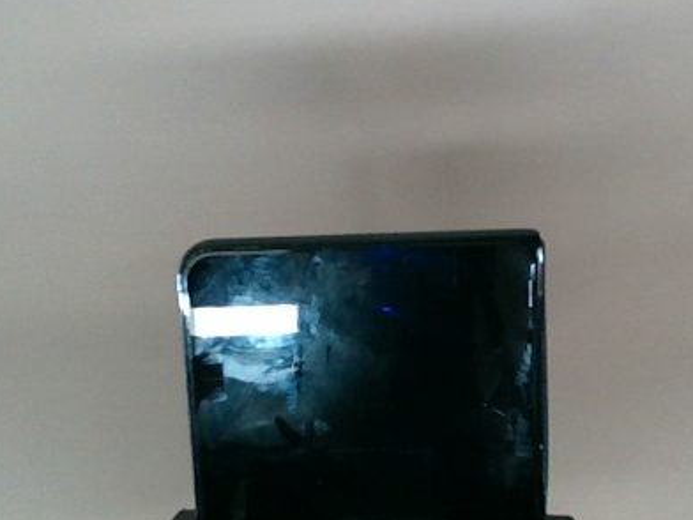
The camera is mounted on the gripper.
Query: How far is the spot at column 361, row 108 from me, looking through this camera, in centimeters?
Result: 32.2
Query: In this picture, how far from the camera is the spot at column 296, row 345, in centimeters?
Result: 13.1
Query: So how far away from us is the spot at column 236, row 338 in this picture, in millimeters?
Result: 133
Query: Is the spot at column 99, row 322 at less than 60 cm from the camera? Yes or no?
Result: Yes
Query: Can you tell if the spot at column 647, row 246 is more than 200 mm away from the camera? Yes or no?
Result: Yes
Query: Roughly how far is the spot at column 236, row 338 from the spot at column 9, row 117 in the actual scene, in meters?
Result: 0.260
